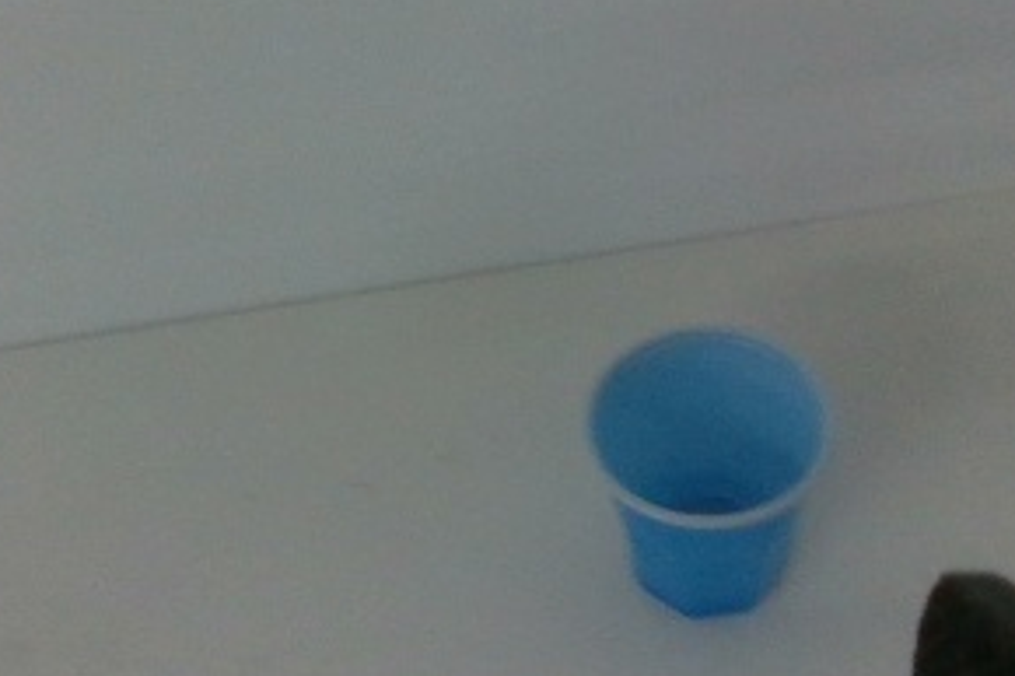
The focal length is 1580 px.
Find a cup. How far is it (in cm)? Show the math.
Pixel: (708, 415)
Opposite edges: (679, 334), (764, 597)
Size in pixels = sqrt((764 - 679)^2 + (597 - 334)^2) = 276 px
Actual size: about 8.8 cm
Depth = focal length * actual size / size in pixels = 1580 * 8.8 / 276 = 50.4 cm
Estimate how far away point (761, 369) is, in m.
0.475
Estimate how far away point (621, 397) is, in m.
0.482
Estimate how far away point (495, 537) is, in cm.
54.1
